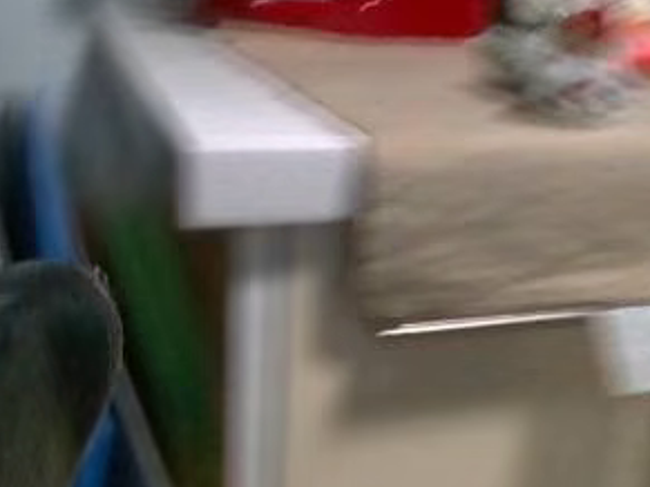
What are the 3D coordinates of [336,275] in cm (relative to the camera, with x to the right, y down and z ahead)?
(0.5, 1.5, 41.8)

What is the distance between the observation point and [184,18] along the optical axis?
31.82 inches

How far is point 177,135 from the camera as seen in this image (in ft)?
1.287

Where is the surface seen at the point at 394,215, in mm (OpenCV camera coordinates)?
(30, -12, 391)

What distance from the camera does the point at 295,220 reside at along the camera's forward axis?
15.29 inches

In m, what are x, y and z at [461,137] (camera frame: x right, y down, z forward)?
(0.062, -0.048, 0.412)

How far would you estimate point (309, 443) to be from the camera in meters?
0.451

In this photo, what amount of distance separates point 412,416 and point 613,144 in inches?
6.58

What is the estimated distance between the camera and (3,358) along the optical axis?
7.4 centimetres

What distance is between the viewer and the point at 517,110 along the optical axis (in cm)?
48.0

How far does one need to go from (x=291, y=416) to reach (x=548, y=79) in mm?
213

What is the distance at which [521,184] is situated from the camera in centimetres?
40.7

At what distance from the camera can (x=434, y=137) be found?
41.0 centimetres

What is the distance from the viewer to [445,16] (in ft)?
2.486

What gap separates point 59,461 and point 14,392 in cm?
1.5

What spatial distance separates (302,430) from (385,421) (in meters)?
0.043

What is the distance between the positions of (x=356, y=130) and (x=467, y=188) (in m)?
0.059

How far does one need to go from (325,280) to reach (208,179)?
80 mm
